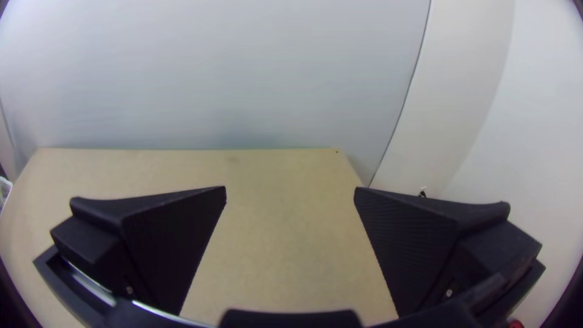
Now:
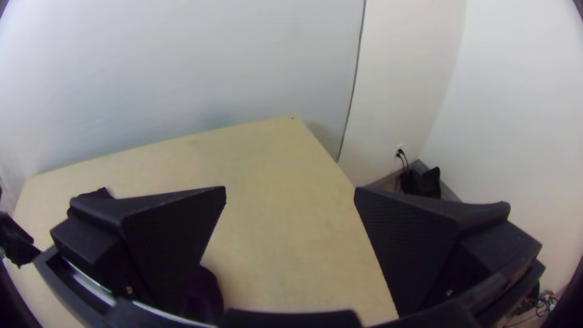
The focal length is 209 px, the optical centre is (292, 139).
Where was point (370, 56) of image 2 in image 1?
[416, 97]
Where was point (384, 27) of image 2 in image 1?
[434, 69]
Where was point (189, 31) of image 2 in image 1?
[246, 42]
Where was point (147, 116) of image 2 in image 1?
[184, 123]
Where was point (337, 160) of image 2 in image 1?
hidden
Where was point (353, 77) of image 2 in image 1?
[397, 116]
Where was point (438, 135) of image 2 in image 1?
[461, 179]
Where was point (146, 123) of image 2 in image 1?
[182, 129]
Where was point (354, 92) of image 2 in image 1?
[395, 131]
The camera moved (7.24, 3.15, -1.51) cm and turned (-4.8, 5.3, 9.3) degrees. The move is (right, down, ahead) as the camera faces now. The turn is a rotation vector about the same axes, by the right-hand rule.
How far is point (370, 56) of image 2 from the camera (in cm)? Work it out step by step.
Same point in image 1: (416, 97)
Lens distortion: too large to triangulate
Depth by eye ≈ 71.8 cm
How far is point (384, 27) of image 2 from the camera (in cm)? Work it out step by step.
Same point in image 1: (434, 69)
Lens distortion: too large to triangulate
Depth by eye ≈ 66.1 cm
